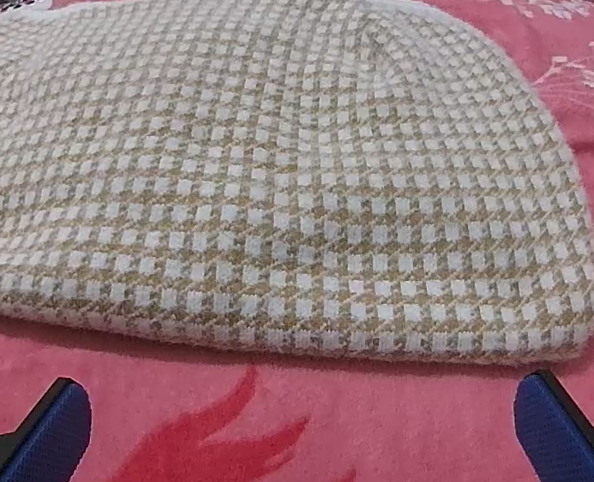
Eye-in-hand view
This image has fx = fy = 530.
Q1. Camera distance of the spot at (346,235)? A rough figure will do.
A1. 0.24 metres

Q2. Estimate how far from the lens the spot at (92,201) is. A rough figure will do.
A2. 0.24 metres

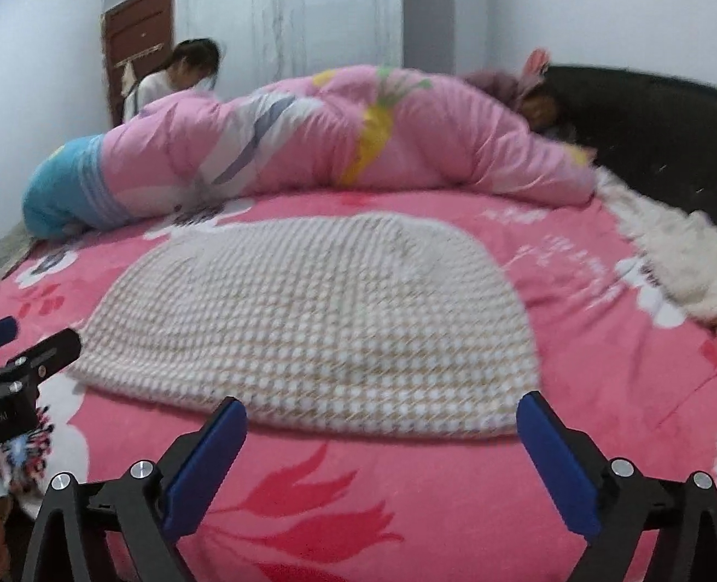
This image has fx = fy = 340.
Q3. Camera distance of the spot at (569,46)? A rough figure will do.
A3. 0.90 metres

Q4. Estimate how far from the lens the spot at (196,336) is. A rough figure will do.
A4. 0.28 metres

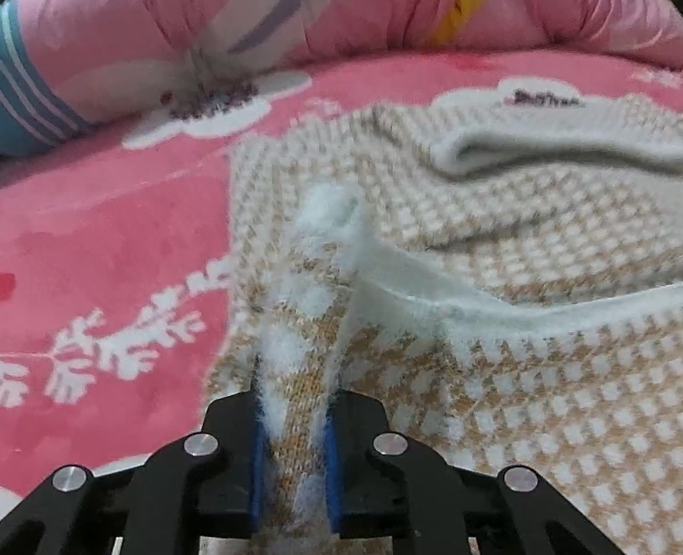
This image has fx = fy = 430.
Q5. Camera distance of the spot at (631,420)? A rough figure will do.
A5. 0.12 metres

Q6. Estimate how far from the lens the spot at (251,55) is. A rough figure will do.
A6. 0.47 metres

